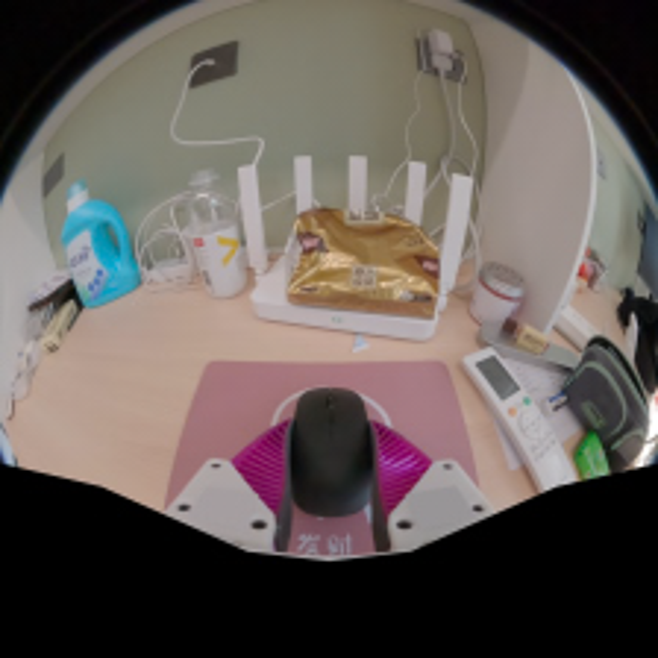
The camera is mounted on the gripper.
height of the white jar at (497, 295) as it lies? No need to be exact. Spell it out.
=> Seventy millimetres.
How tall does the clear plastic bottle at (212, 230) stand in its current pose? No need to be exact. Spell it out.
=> One hundred seventy-five millimetres.
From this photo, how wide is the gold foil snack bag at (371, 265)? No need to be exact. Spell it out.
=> Ninety-four millimetres.
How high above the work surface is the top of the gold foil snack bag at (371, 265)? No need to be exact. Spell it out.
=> One hundred twenty-one millimetres.
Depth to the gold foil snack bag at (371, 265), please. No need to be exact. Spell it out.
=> Two hundred fifty-four millimetres.
